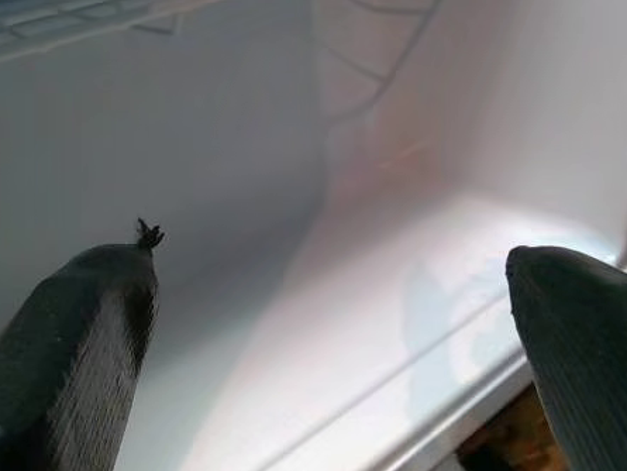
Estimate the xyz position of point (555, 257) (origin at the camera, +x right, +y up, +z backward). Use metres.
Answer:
(0.038, -0.003, -0.092)

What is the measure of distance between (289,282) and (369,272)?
0.054 meters

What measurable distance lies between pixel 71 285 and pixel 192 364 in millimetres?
267

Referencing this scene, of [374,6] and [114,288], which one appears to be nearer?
[114,288]

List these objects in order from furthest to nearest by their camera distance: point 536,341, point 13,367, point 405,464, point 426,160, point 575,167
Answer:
point 426,160 → point 575,167 → point 405,464 → point 536,341 → point 13,367

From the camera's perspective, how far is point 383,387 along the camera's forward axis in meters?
0.306

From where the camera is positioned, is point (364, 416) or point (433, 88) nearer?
point (364, 416)

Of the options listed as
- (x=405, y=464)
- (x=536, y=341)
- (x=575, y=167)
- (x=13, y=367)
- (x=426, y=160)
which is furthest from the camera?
(x=426, y=160)

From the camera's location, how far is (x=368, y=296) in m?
0.365

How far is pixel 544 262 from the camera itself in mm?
93

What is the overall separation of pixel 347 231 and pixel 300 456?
188 millimetres

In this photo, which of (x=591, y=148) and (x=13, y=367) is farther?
(x=591, y=148)

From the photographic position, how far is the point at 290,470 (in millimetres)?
271

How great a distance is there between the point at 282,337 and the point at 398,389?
0.248 feet

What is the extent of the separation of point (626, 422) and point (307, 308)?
295mm

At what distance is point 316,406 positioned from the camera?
29.9 centimetres

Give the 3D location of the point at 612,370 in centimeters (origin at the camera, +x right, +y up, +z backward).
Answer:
(3.6, -1.6, -7.2)

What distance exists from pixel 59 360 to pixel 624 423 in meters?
0.066

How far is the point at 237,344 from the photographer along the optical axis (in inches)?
13.42

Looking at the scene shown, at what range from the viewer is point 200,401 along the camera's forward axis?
12.11 inches

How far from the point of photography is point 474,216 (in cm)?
42.0

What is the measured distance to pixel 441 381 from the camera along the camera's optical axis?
0.305m

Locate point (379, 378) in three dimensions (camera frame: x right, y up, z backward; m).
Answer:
(0.035, -0.076, -0.311)
